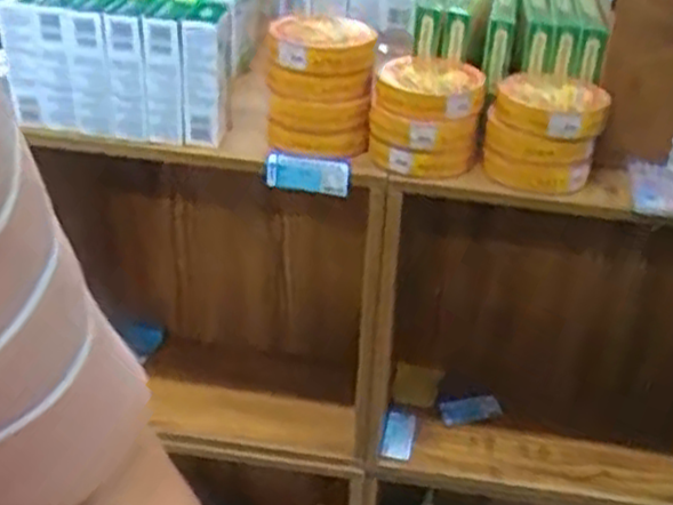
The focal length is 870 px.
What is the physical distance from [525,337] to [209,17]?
0.50m

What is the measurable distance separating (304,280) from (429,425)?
0.25 metres

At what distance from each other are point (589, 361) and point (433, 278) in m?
0.21

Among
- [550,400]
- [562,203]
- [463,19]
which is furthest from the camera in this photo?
[550,400]

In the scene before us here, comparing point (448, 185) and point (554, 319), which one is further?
point (554, 319)

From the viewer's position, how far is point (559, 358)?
1001mm

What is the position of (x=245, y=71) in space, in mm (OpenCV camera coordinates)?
(-110, -218, 1053)

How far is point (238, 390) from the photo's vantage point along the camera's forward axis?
1157 millimetres

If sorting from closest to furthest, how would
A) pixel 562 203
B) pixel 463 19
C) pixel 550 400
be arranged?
pixel 562 203
pixel 463 19
pixel 550 400

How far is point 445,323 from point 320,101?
35.6cm

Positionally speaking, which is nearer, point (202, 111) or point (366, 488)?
point (202, 111)

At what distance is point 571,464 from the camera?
1053 mm

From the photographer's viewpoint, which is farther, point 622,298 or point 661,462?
point 661,462

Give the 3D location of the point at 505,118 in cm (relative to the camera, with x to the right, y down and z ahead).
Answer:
(16.6, -13.2, 84.3)

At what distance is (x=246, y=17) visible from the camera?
1.15 meters

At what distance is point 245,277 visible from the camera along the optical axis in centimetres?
116.9

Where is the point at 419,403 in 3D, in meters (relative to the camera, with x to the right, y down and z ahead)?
(0.112, 0.203, 1.161)

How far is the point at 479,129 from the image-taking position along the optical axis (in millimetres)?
884

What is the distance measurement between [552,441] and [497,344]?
152 millimetres

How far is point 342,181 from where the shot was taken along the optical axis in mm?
874

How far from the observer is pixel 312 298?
114.2cm

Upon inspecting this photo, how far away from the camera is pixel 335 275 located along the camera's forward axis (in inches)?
43.57

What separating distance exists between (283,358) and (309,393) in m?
0.06
